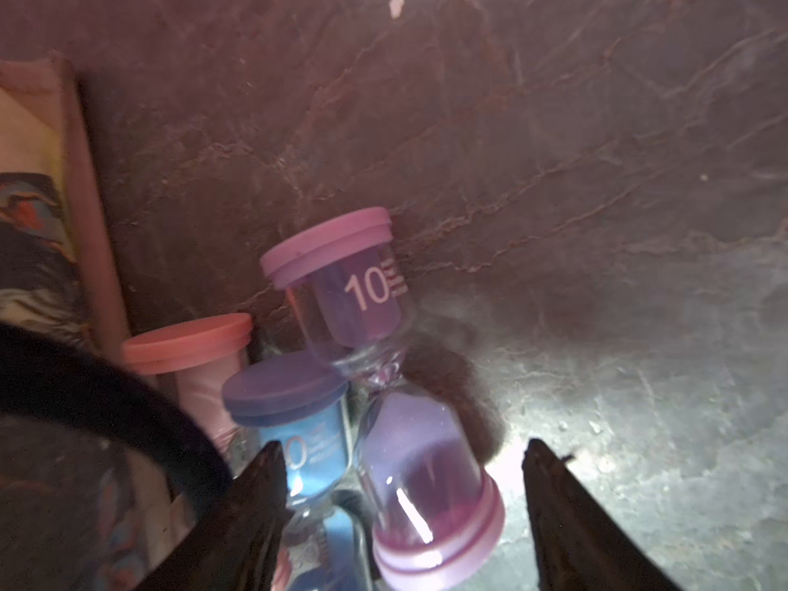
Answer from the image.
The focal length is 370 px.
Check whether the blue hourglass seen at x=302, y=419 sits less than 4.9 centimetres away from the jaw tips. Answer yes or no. yes
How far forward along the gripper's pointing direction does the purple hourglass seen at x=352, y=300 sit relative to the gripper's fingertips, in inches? 1.1 inches
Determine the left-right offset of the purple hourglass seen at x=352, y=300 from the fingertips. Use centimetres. left 1.5 centimetres
